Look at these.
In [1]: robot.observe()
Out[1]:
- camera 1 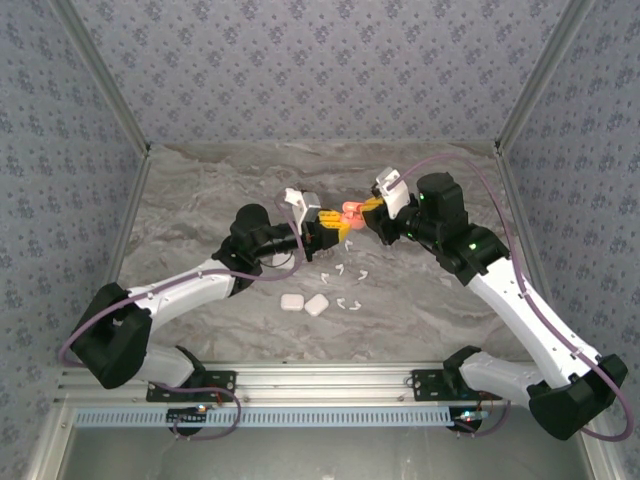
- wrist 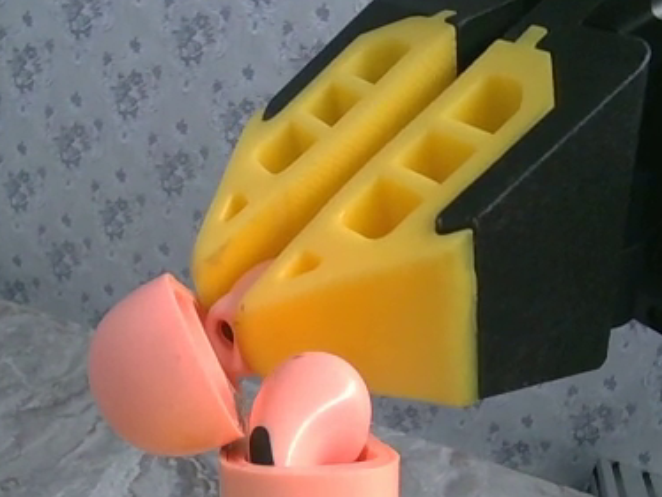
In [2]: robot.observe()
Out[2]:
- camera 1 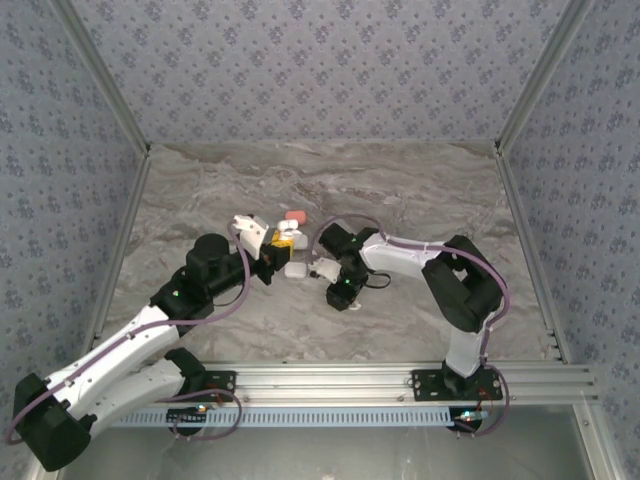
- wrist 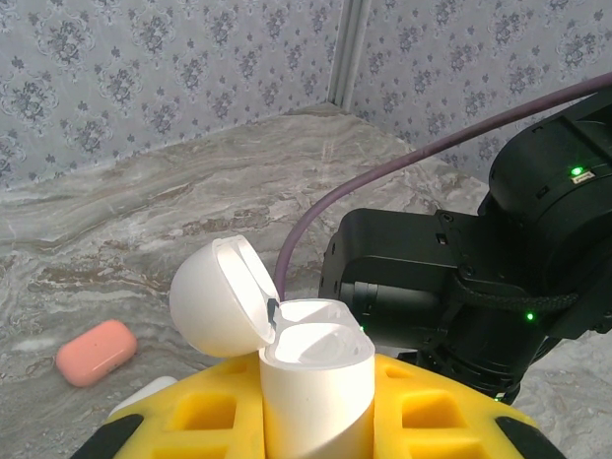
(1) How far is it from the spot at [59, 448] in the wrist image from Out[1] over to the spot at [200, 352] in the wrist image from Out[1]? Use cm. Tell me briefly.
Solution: Looks like 49.1cm.
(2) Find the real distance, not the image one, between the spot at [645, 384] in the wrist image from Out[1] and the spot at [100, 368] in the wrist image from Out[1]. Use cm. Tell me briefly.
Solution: Estimated: 67.5cm.
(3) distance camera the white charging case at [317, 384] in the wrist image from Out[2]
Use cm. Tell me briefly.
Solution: 6.0cm or so.
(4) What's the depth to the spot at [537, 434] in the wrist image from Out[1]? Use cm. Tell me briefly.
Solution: Maybe 69.7cm.
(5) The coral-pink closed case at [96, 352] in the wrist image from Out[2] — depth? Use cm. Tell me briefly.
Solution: Its depth is about 32.8cm.
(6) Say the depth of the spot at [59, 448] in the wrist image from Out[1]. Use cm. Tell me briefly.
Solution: It's roughly 51.0cm from the lens.
